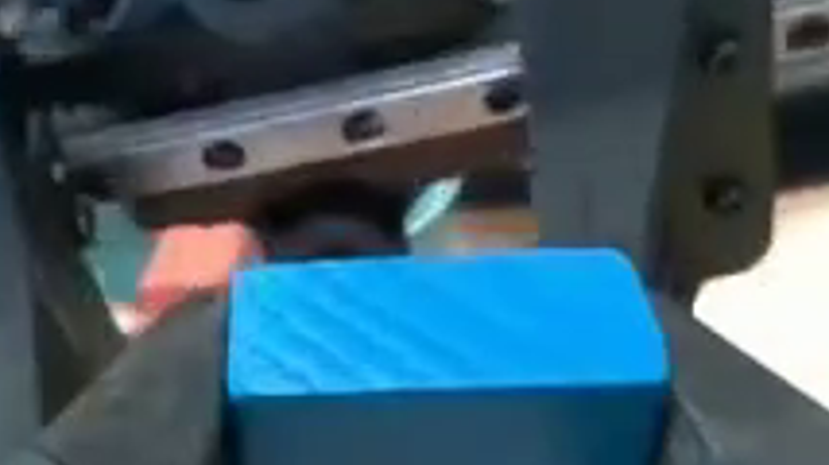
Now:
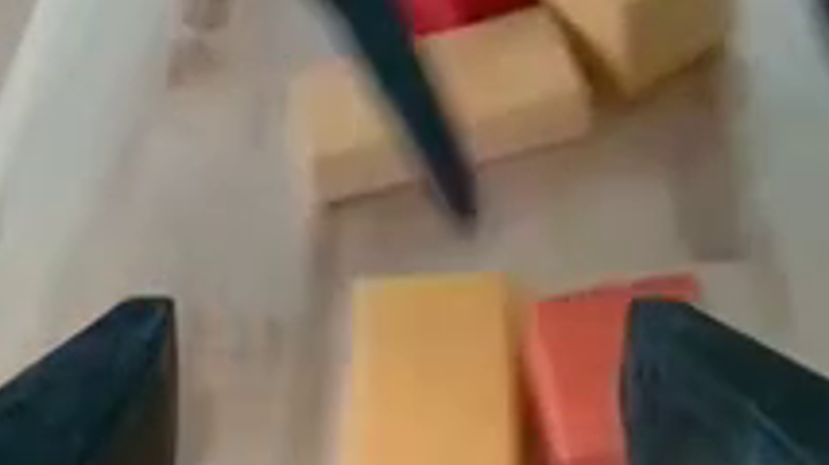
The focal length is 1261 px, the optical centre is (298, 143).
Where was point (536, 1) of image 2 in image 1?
out of view
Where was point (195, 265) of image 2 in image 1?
out of view
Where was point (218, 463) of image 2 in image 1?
out of view
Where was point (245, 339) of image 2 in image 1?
out of view
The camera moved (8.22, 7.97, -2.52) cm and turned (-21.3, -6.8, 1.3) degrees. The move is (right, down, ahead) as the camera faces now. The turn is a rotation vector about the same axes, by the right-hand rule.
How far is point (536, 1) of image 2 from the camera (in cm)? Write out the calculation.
Match in image 1: out of view, so can't triangulate
Depth ~ 29.2 cm
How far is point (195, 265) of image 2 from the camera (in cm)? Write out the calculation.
Match in image 1: out of view, so can't triangulate
Depth ~ 27.1 cm
